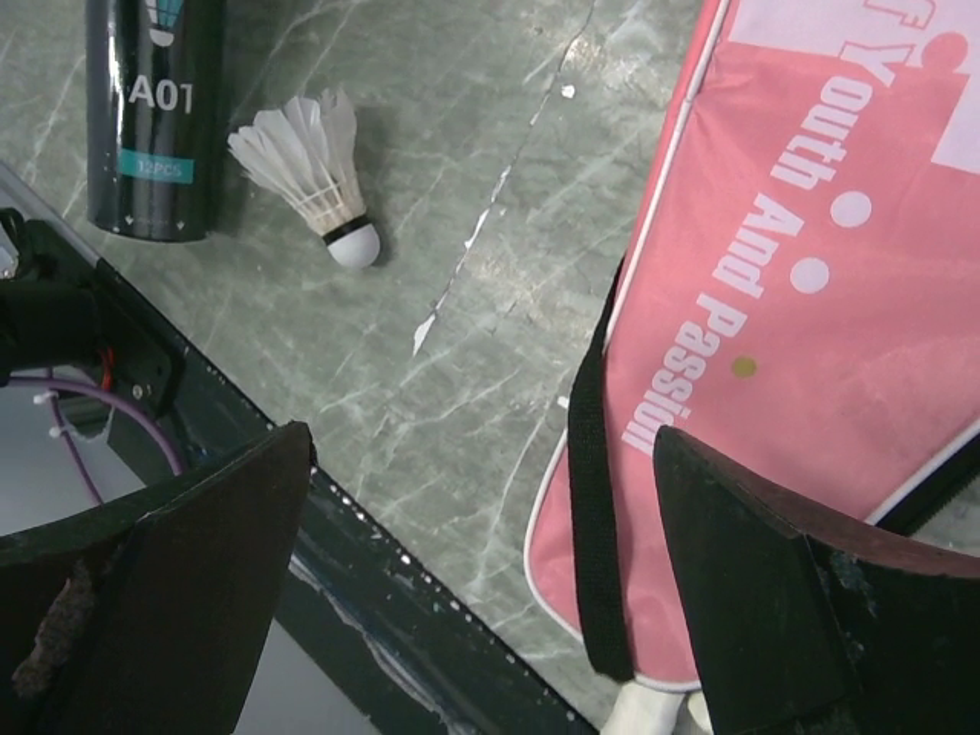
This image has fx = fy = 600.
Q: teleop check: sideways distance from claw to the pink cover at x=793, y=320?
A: 105 mm to the right
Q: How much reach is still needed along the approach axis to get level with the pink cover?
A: 63 mm
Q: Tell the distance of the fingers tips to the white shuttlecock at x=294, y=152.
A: 205 mm
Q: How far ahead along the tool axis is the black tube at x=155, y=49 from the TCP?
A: 242 mm
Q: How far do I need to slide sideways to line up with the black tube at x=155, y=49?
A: 177 mm to the left
